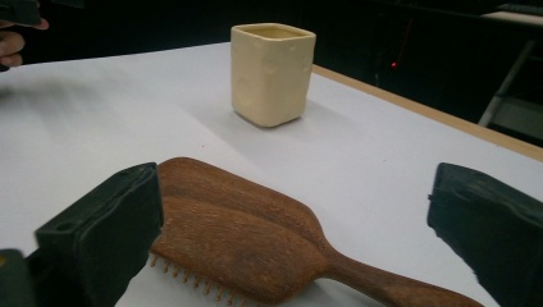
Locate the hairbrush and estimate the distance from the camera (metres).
(x=236, y=230), 0.163 m

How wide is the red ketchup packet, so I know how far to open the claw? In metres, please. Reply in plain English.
This image doesn't seem to have a red ketchup packet in it.

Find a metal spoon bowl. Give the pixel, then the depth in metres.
I don't see a metal spoon bowl.

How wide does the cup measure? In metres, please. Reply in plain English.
Just about 0.098 m.

